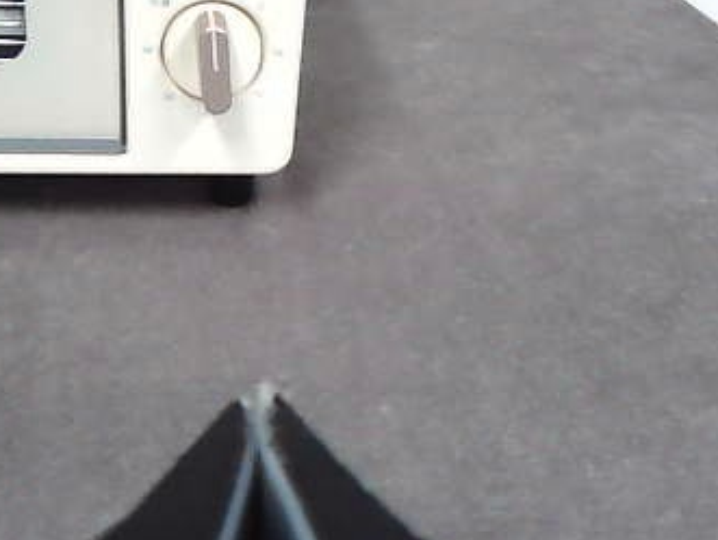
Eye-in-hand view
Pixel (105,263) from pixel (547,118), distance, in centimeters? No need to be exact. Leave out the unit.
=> 26
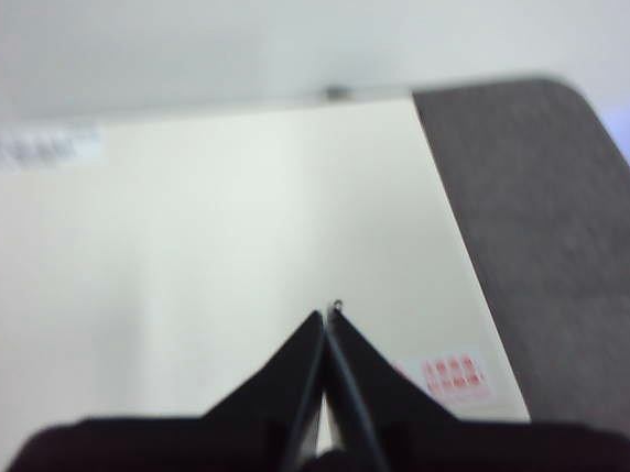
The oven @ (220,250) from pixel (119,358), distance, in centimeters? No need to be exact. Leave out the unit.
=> 7
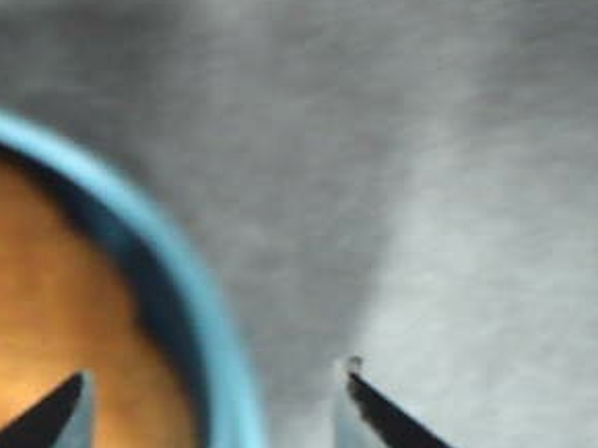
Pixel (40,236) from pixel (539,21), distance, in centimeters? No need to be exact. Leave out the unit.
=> 10
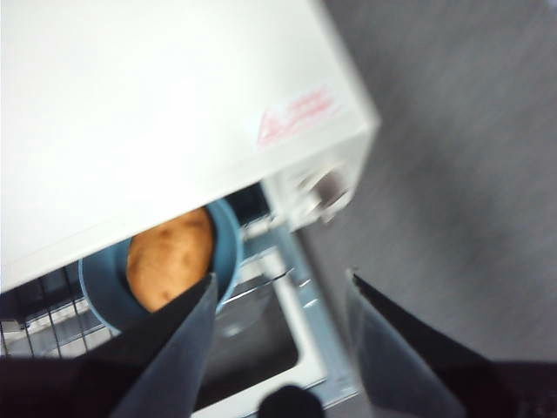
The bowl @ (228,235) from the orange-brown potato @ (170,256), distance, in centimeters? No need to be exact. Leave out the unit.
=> 4
